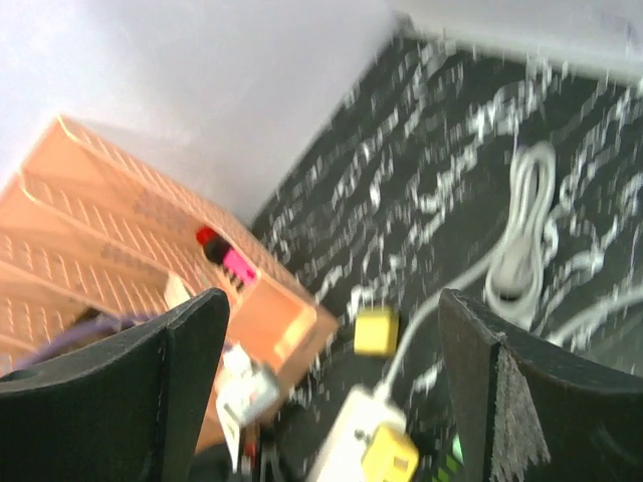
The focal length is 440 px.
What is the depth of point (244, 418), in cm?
33.2
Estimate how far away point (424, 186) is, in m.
0.516
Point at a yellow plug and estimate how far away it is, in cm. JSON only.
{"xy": [389, 461], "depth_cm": 32.2}
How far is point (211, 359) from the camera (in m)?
0.130
